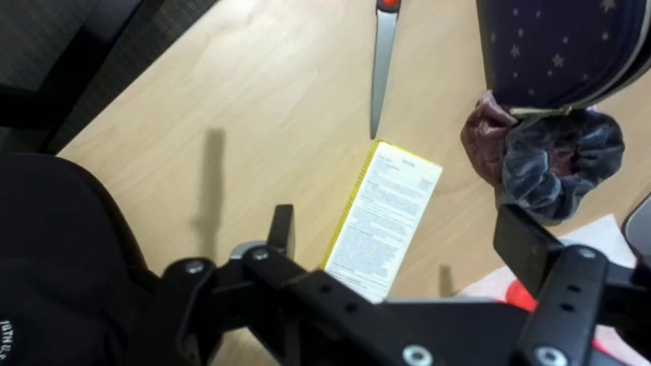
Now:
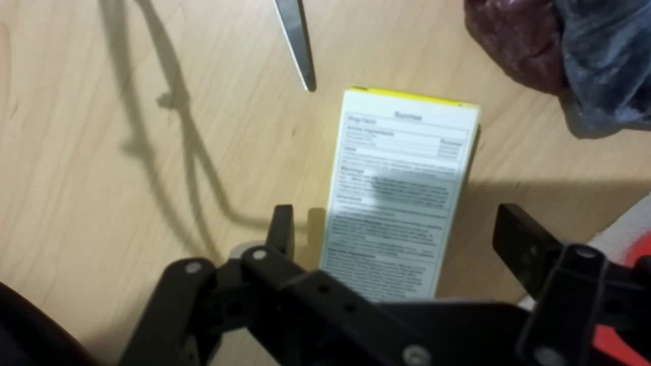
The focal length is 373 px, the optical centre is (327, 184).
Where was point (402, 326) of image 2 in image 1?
on the gripper
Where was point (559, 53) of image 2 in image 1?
[501, 164]
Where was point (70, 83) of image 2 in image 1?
[232, 80]
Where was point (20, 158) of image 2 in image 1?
[172, 110]
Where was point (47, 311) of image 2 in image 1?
[129, 218]
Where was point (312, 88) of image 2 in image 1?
[372, 138]
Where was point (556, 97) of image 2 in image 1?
[493, 188]
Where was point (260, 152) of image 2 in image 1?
[329, 161]
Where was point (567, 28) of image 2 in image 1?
[507, 153]
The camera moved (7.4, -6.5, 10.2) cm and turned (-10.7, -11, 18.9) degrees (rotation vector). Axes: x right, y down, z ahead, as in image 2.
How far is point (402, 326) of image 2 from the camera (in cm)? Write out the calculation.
In image 1: it moves with the camera, so can't triangulate
Estimated depth ≈ 7.7 cm
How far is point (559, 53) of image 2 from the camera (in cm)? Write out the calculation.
In image 1: (501, 164)
Lens distortion: small
Without the rotation = (501, 164) rotated by (10.7, 11, -18.9) degrees = (576, 8)
Disparity in y = 8 - 53 = -45 px
Pixels from centre = 8 - 184 = -176 px
Depth = (focal length · move down - pixels from centre · move ahead) / disparity = (373 · (-6.5) - (-176) · 10.2) / (-45) = (-2424.5 - (-1795.2)) / (-45) = -629.3 / (-45) = 14.0 cm
